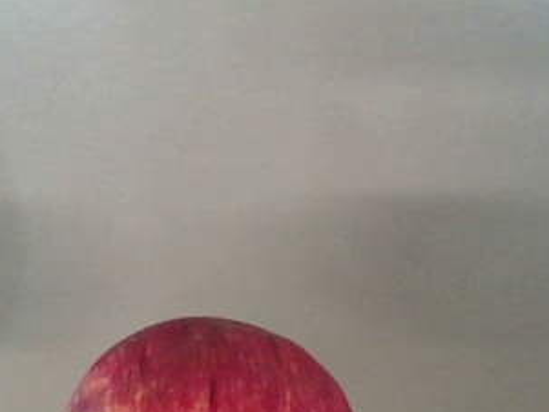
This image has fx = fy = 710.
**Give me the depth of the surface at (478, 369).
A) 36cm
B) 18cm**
A

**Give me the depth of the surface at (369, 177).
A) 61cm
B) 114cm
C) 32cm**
C

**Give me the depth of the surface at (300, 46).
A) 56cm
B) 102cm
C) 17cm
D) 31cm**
D

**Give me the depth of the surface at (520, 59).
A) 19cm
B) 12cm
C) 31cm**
C

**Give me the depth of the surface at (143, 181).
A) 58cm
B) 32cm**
B

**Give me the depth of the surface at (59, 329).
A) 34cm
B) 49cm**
A

